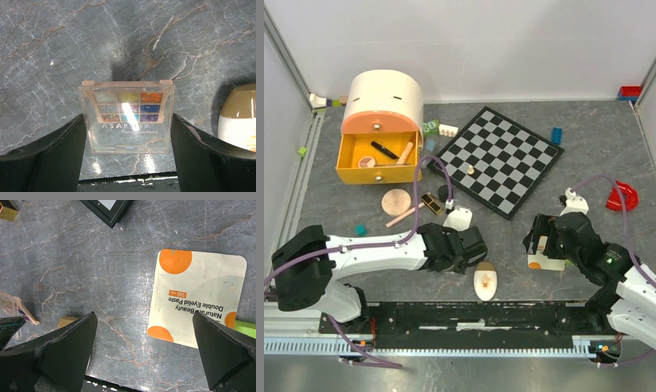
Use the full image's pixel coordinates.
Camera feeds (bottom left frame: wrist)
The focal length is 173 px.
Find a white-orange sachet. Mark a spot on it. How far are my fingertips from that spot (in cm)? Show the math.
Where the fingertips would meet: at (144, 316), depth ~ 15.0 cm
White-orange sachet: at (199, 304), depth ~ 20.0 cm
Ahead = object depth - fingertip depth = 20.0 - 15.0 = 5.0 cm
Right of the fingertips ~ 6.4 cm
Down from the fingertips ~ -0.8 cm
Total distance = sqrt(ahead**2 + right**2 + down**2) = sqrt(5.0**2 + 6.4**2 + (-0.8)**2) = 8.2 cm
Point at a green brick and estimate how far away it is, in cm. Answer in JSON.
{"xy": [249, 330], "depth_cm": 16.6}
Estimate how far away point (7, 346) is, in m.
0.34
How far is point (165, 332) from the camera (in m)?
0.22
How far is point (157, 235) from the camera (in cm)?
21.1
